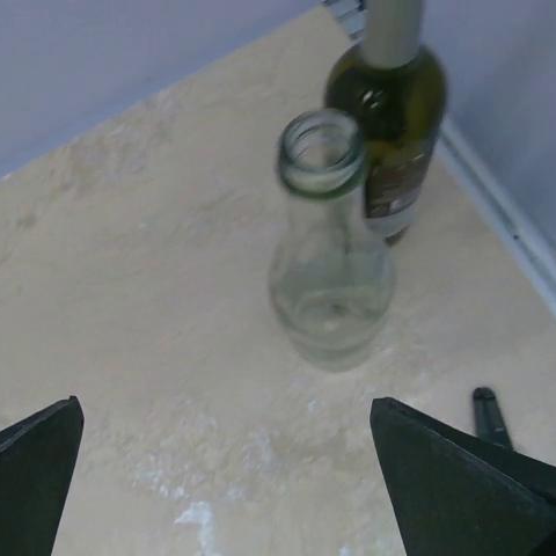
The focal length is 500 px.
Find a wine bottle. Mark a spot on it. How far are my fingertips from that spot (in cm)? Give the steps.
Where the fingertips would meet: at (225, 408), depth ≈ 14.6 cm
Wine bottle: at (386, 81), depth ≈ 26.7 cm
Ahead = object depth - fingertip depth = 26.7 - 14.6 = 12.1 cm
Right of the fingertips ≈ 8.4 cm
Down from the fingertips ≈ -14.4 cm
Distance = sqrt(ahead^2 + right^2 + down^2) = sqrt(12.1^2 + 8.4^2 + (-14.4)^2) = 20.6 cm
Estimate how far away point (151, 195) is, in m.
0.529
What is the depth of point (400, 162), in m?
0.311
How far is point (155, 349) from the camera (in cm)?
47.8
